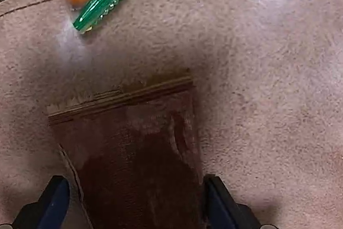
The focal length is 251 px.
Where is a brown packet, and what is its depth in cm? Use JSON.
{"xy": [141, 169], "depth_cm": 11.1}
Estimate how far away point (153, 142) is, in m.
0.108
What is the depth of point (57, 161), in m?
0.120
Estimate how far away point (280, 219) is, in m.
0.114
